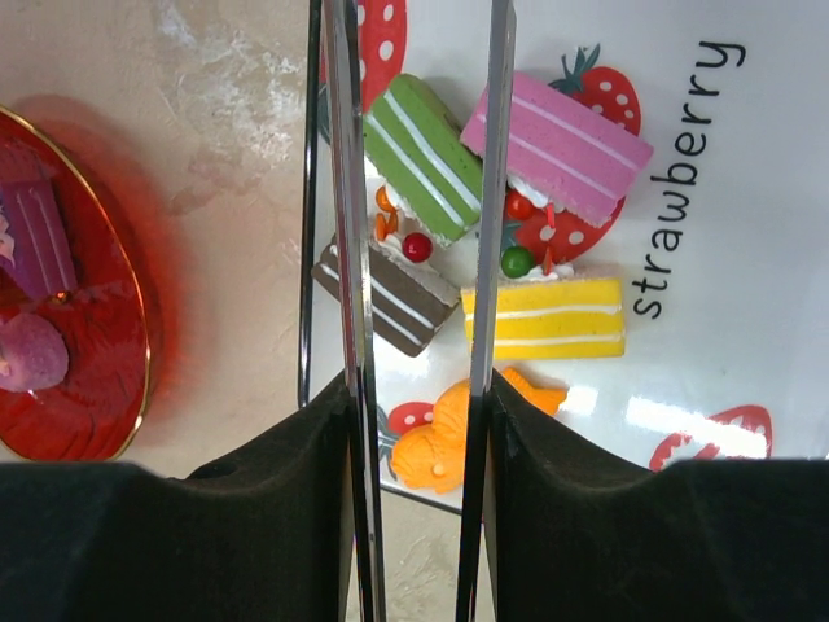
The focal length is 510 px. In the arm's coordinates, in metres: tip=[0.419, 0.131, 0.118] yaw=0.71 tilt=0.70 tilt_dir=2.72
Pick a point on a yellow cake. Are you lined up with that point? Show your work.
Yellow cake: pixel (553, 316)
Where the gripper would land if lowered vertically: (479, 312)
Gap right in the picture: about 0.030 m
Gap up in the picture: about 0.000 m
Picture right, in the arm's axes = (cos(yaw), sin(yaw)) = (cos(0.71), sin(0.71)) = (0.758, 0.652)
Picture up, in the arm's axes = (-sin(yaw), cos(yaw)) = (-0.652, 0.758)
Move = gap right * picture right + gap up * picture up = 0.030 * (0.758, 0.652) + 0.000 * (-0.652, 0.758) = (0.023, 0.020) m
New position = tip + move = (0.419, 0.131) + (0.023, 0.020) = (0.442, 0.151) m
Distance to move = sqrt(0.023^2 + 0.020^2) = 0.030 m
Lined up (within 0.02 m)? 0.030 >= 0.02, so no
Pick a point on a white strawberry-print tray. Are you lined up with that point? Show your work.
White strawberry-print tray: pixel (715, 239)
Where the gripper would land if lowered vertically: (479, 312)
Gap right in the picture: about 0.090 m
Gap up in the picture: about 0.031 m
Picture right, in the arm's axes = (cos(yaw), sin(yaw)) = (cos(0.71), sin(0.71)) = (0.758, 0.652)
Picture up, in the arm's axes = (-sin(yaw), cos(yaw)) = (-0.652, 0.758)
Move = gap right * picture right + gap up * picture up = 0.090 * (0.758, 0.652) + 0.031 * (-0.652, 0.758) = (0.048, 0.082) m
New position = tip + move = (0.419, 0.131) + (0.048, 0.082) = (0.467, 0.213) m
Distance to move = sqrt(0.048^2 + 0.082^2) = 0.095 m
Lined up (within 0.02 m)? 0.095 >= 0.02, so no
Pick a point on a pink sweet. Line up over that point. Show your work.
Pink sweet: pixel (567, 152)
Where the gripper would land if lowered vertically: (479, 312)
Gap right in the picture: about 0.033 m
Gap up in the picture: about 0.064 m
Picture right, in the arm's axes = (cos(yaw), sin(yaw)) = (cos(0.71), sin(0.71)) = (0.758, 0.652)
Picture up, in the arm's axes = (-sin(yaw), cos(yaw)) = (-0.652, 0.758)
Move = gap right * picture right + gap up * picture up = 0.033 * (0.758, 0.652) + 0.064 * (-0.652, 0.758) = (-0.017, 0.070) m
New position = tip + move = (0.419, 0.131) + (-0.017, 0.070) = (0.402, 0.201) m
Distance to move = sqrt((-0.017)^2 + 0.070^2) = 0.072 m
Lined up before moving (within 0.02 m)? 0.072 >= 0.02, so no
